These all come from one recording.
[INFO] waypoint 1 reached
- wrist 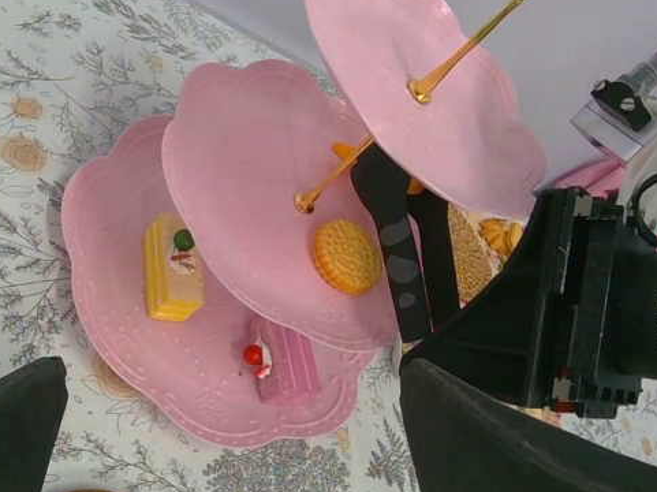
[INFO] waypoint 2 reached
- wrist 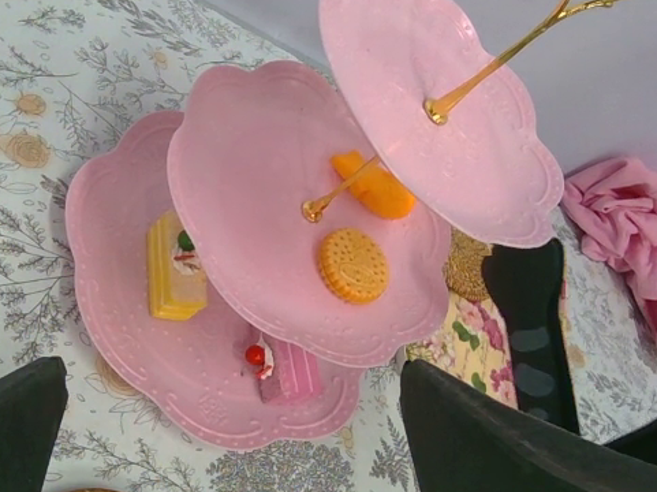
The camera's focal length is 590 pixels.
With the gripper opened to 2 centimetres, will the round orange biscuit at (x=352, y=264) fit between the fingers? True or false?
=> false
